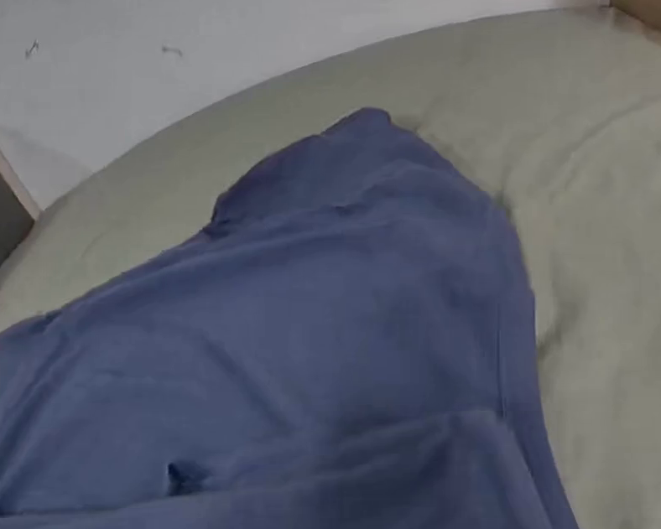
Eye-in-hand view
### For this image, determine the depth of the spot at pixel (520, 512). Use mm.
Relative to the camera, the spot at pixel (520, 512) sits at a depth of 140 millimeters.

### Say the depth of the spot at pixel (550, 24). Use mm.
The estimated depth of the spot at pixel (550, 24) from the camera is 742 millimeters.

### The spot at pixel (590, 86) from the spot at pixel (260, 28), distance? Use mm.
The distance separating the spot at pixel (590, 86) and the spot at pixel (260, 28) is roughly 775 millimeters.

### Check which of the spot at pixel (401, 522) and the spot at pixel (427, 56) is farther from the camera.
Of the spot at pixel (401, 522) and the spot at pixel (427, 56), the more remote from the camera is the spot at pixel (427, 56).

